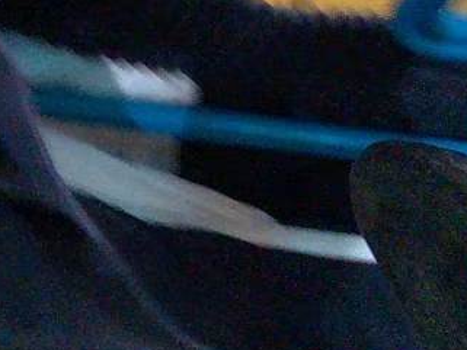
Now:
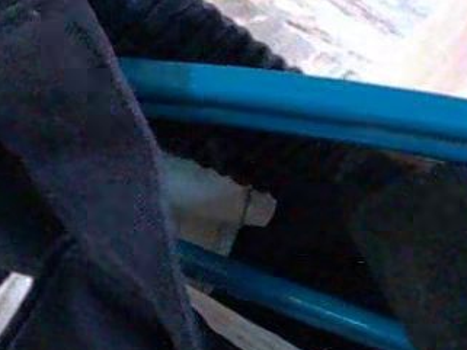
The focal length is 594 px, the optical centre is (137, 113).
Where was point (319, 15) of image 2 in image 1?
out of view
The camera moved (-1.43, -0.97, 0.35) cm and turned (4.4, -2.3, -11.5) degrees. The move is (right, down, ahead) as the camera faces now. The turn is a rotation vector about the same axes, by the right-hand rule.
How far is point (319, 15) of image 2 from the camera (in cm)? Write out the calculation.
Same point in image 1: out of view, so can't triangulate
Depth ~ 147.0 cm
